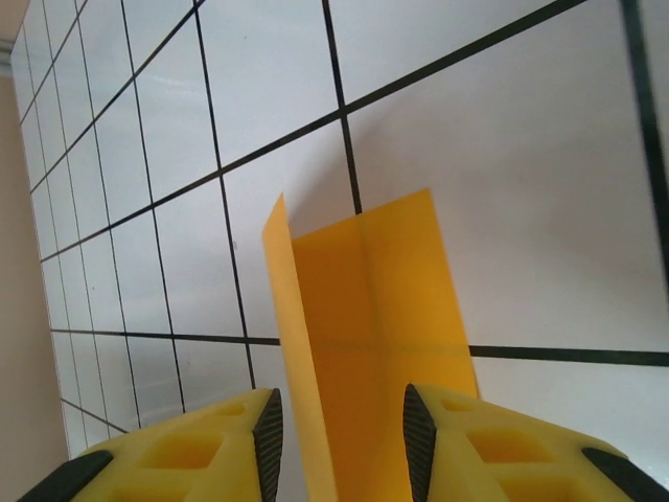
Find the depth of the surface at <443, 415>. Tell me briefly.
The surface at <443, 415> has a depth from the camera of 73 mm.
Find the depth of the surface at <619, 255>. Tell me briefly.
The surface at <619, 255> has a depth from the camera of 112 mm.
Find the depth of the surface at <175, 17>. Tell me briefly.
The surface at <175, 17> has a depth from the camera of 261 mm.
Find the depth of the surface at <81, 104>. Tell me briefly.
The surface at <81, 104> has a depth from the camera of 402 mm.
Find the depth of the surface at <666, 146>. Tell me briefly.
The surface at <666, 146> has a depth from the camera of 103 mm.
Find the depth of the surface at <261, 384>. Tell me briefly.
The surface at <261, 384> has a depth from the camera of 237 mm.
